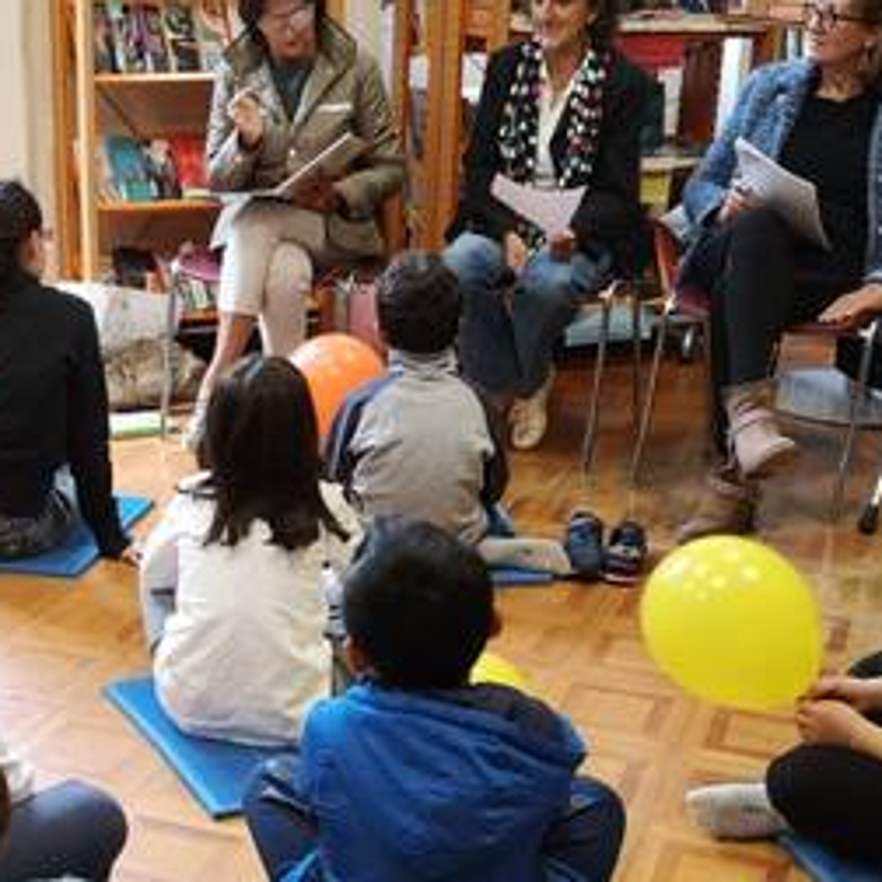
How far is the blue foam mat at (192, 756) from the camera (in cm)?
311.1
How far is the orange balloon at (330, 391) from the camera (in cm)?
424.6
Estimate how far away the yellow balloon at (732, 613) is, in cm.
275.8
